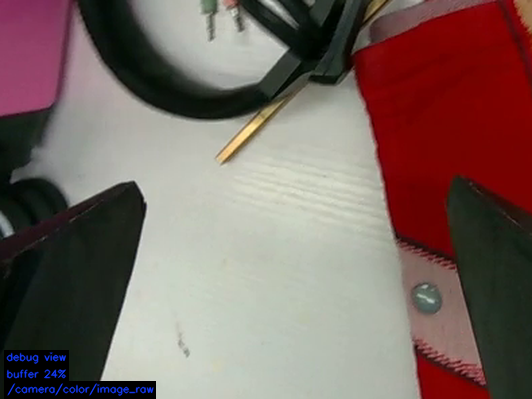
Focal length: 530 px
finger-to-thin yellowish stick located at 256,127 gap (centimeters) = 15
